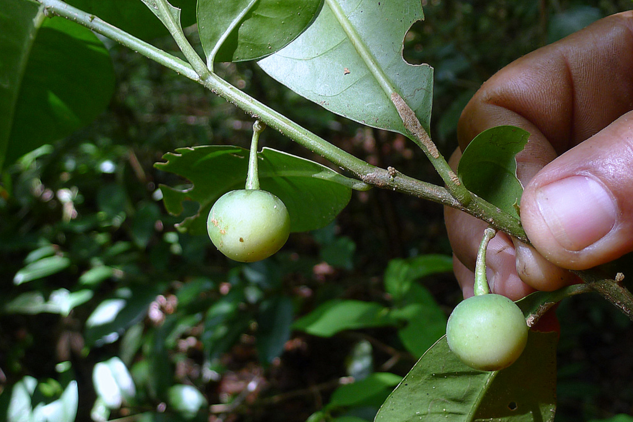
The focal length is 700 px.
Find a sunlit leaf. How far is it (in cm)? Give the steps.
Location: (273, 176)
Opposite edges: (155, 165), (350, 194)
Apparent span = sqrt((350 - 155)^2 + (194 - 165)^2) = 197 px
True span ≈ 4.2 cm
Depth = focal length * true span / apparent span = 700 * 4.2 / 197 = 14.9 cm
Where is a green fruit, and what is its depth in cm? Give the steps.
Location: (248, 225)
Opposite edges: (206, 225), (289, 225)
Apparent span = 289 - 206 = 83 px
True span ≈ 1.5 cm
Depth = focal length * true span / apparent span = 700 * 1.5 / 83 = 12.7 cm
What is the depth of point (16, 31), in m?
0.179
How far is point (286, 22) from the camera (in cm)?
13.8
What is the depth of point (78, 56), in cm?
19.0
